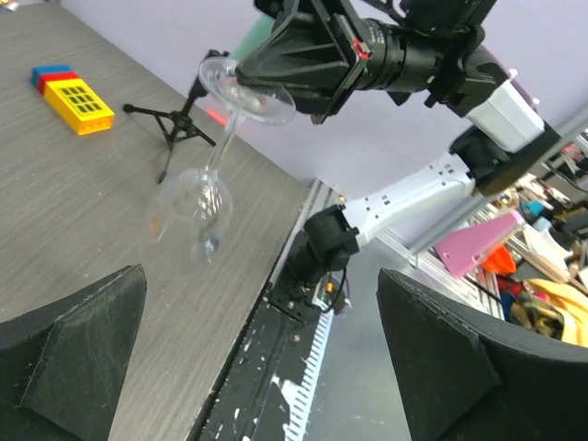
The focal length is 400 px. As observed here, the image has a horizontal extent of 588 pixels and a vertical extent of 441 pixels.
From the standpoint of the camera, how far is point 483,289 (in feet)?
3.57

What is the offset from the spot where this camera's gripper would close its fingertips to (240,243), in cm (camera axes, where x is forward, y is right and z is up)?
(53.5, -8.0, -2.2)

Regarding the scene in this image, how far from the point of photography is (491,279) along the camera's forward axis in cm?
116.1

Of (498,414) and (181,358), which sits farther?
(181,358)

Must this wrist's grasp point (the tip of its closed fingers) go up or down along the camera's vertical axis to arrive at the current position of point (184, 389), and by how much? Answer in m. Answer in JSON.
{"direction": "down", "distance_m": 0.188}

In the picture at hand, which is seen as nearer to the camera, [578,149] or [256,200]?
[256,200]

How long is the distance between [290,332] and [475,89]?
0.42m

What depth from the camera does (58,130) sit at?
0.61m

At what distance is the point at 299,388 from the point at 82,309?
0.52m

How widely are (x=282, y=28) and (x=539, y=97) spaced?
647 mm

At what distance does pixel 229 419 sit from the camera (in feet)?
1.58

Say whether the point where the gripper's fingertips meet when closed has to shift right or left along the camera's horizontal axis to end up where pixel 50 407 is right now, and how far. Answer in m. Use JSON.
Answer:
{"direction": "left", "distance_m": 0.038}

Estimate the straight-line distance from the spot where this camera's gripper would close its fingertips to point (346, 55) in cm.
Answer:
20.8

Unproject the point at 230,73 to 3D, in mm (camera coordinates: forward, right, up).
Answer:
(264, -43, 99)

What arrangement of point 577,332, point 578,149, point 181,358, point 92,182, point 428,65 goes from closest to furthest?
1. point 428,65
2. point 181,358
3. point 92,182
4. point 578,149
5. point 577,332

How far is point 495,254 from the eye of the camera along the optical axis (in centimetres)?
113.6

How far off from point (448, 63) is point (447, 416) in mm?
358

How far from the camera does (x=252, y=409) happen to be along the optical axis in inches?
19.98

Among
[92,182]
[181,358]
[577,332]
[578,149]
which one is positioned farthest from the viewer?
[577,332]

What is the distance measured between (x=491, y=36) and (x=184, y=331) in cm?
70.4

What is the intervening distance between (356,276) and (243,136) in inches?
15.73

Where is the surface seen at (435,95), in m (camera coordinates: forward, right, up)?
(0.398, 0.138, 0.123)

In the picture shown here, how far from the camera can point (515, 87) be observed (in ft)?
1.58

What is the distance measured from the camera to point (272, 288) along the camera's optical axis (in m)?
0.66

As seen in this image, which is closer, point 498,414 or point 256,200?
point 498,414

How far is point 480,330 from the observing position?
87mm

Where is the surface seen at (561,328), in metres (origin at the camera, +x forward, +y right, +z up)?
(1.219, 0.789, -0.319)
